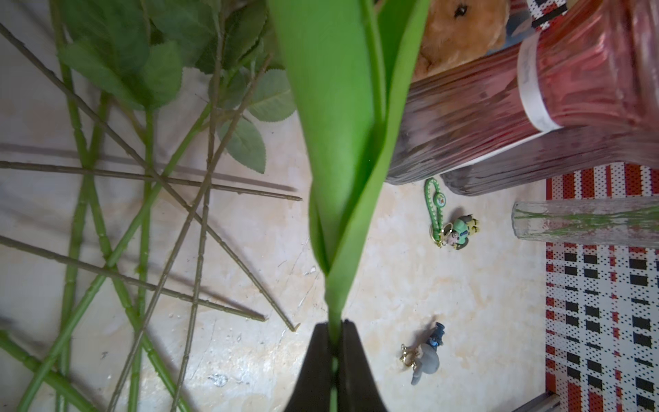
<question>Next: the point at (291, 386) or the point at (461, 303), which is closer to the camera?
A. the point at (291, 386) B. the point at (461, 303)</question>
<answer>A. the point at (291, 386)</answer>
<question>how much farther is the point at (536, 334) compared to the point at (387, 307)
A. 11.0 cm B. 21.2 cm</question>
<answer>B. 21.2 cm</answer>
<question>How far off is the point at (455, 321) from whoever took this picture?
A. 68.9 cm B. 36.8 cm C. 129.0 cm D. 241.8 cm</question>
<answer>B. 36.8 cm</answer>
<question>What distance is the point at (110, 214) from the camera at?
A. 7.7 cm B. 16.7 cm</question>
<answer>B. 16.7 cm</answer>
<question>Depth reading at the point at (426, 239)?
A. 34.2 cm B. 17.5 cm C. 66.7 cm</question>
<answer>A. 34.2 cm</answer>
<question>Between the point at (291, 386) and the point at (426, 239), what's the distance?
A. 181.1 cm B. 24.3 cm C. 92.8 cm D. 47.5 cm</question>
<answer>B. 24.3 cm</answer>
